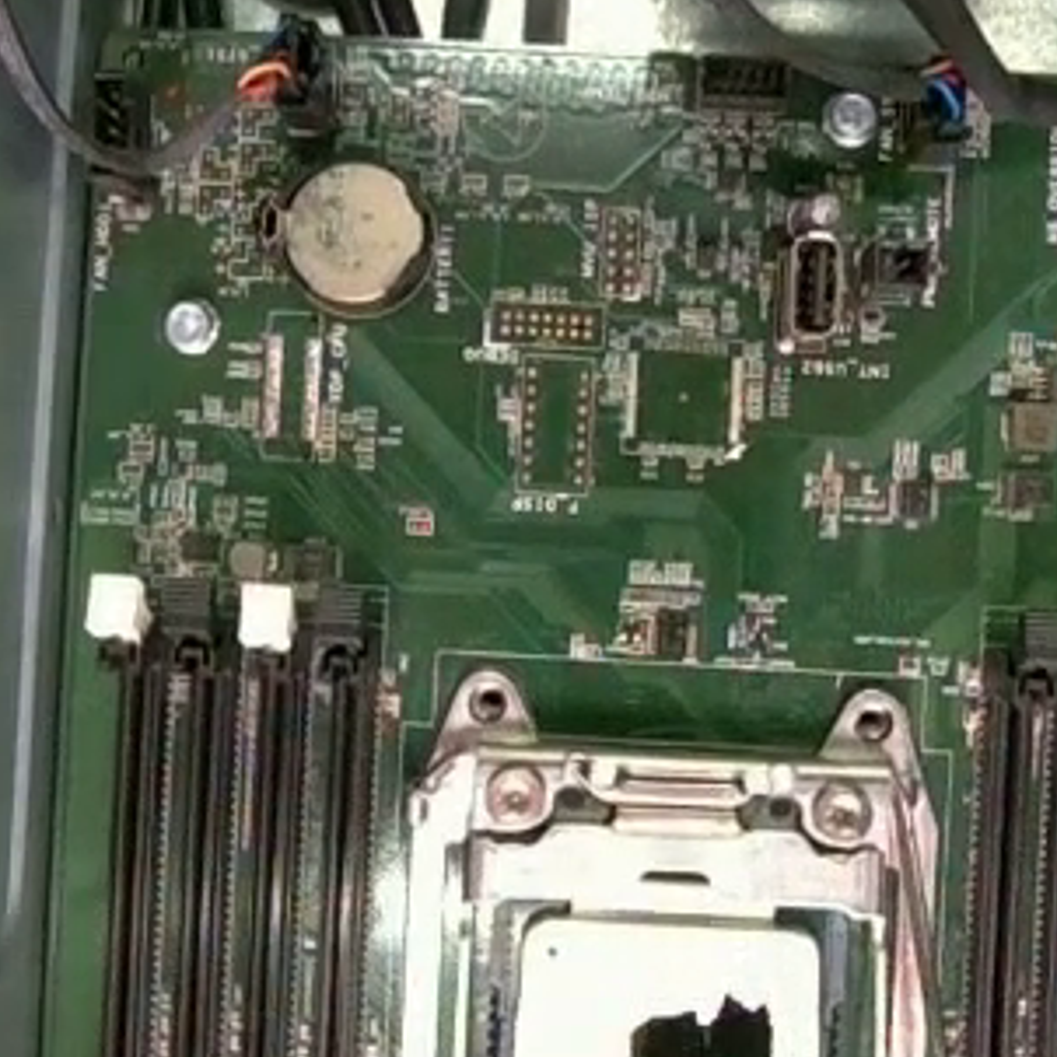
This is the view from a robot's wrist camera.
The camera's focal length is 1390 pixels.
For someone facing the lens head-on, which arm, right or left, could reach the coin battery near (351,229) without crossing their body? right
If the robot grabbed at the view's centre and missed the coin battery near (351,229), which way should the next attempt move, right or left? left
